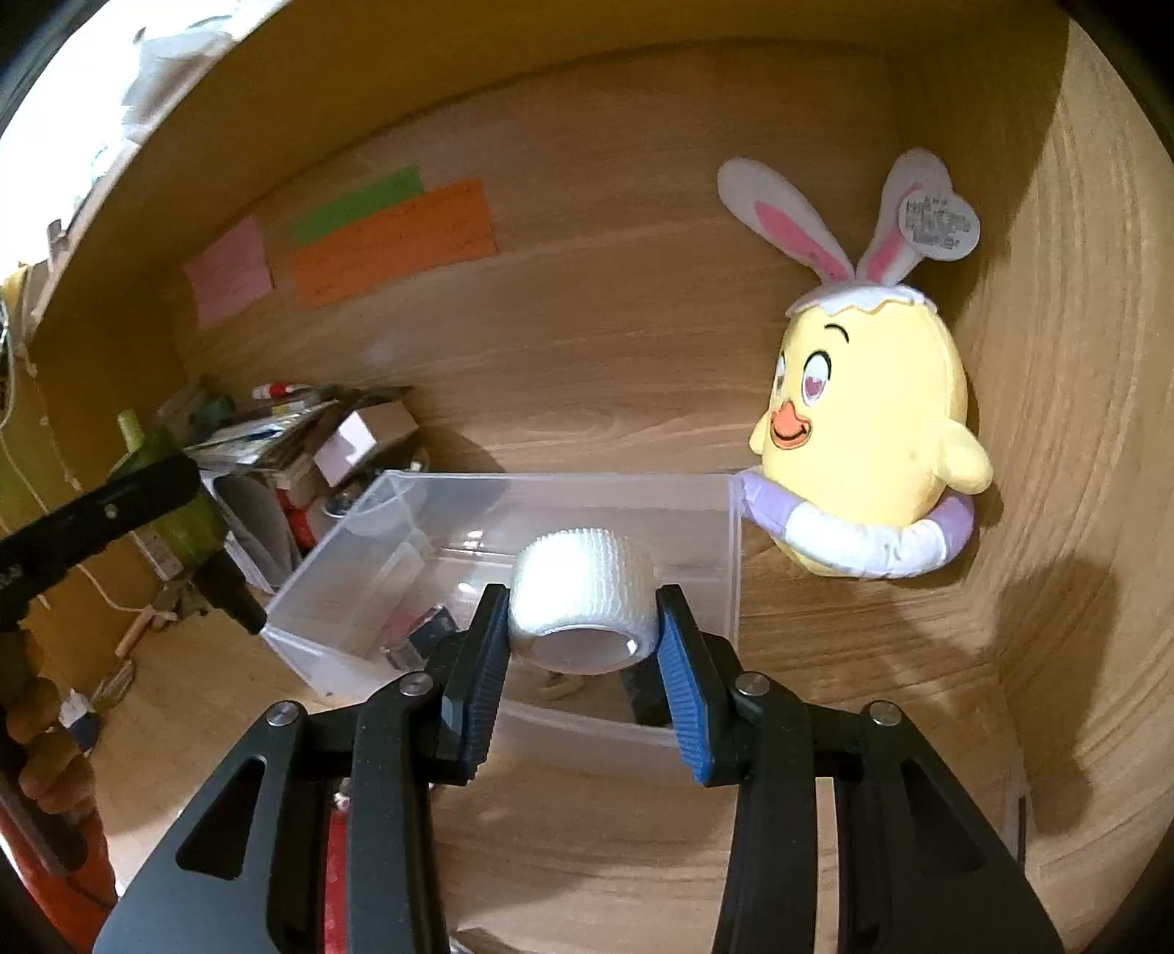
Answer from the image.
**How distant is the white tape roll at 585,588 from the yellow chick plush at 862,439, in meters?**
~0.172 m

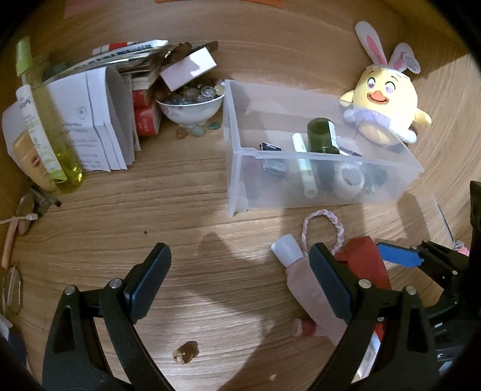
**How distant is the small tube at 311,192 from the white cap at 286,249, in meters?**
~0.062 m

